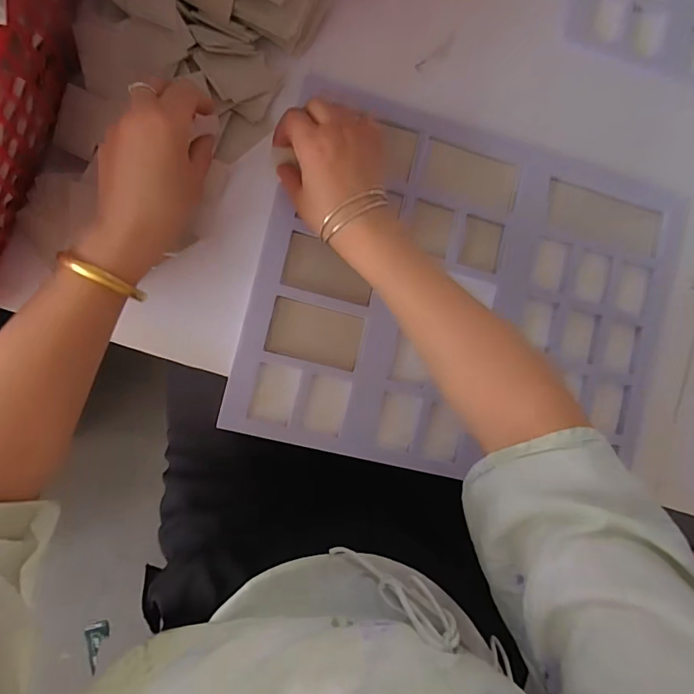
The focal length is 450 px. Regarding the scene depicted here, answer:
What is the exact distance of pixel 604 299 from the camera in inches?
19.05

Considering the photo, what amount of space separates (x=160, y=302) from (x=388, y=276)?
21.0 cm

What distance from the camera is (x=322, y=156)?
34.1cm

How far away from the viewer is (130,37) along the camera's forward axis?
356mm

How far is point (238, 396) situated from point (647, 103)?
1.742 ft

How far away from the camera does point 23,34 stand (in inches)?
11.90

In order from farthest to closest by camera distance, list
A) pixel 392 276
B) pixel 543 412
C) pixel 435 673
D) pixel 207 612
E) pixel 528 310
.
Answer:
1. pixel 528 310
2. pixel 207 612
3. pixel 392 276
4. pixel 543 412
5. pixel 435 673

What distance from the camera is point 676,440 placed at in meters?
0.50

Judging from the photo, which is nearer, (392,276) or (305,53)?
(392,276)

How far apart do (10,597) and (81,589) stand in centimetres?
108.3

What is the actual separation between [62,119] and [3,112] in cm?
8.2

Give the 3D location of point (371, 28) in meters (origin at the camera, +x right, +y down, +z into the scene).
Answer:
(0.024, -0.319, 0.450)

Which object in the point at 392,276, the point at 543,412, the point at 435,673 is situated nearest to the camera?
the point at 435,673

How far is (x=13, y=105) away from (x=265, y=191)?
197 mm

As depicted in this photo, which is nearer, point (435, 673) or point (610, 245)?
point (435, 673)

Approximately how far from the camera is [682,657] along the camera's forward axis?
19.2 cm

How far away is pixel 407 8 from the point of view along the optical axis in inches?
18.22

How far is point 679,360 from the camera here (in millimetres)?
508

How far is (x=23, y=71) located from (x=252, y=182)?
184 millimetres

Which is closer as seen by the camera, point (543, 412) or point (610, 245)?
point (543, 412)

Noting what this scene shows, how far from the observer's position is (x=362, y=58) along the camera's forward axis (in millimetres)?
448

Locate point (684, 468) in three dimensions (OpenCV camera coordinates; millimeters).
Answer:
(368, 134, 499)

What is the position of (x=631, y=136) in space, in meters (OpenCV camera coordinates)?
(0.301, -0.223, 0.485)
